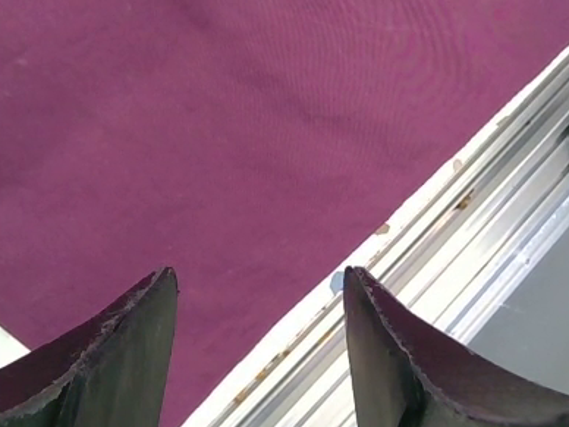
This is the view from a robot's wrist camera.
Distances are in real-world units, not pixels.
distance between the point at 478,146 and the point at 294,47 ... 0.167 m
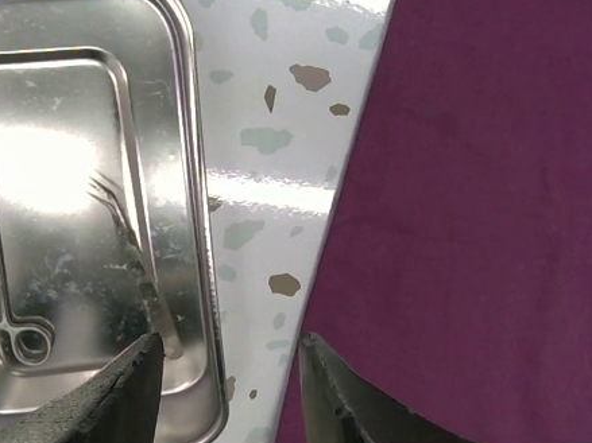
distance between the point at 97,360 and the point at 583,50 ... 0.311 m
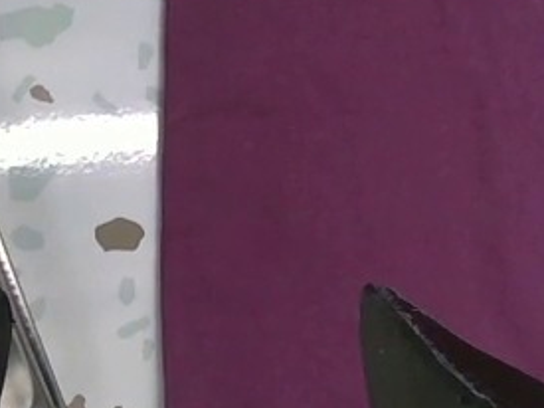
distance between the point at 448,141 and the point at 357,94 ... 0.053 m
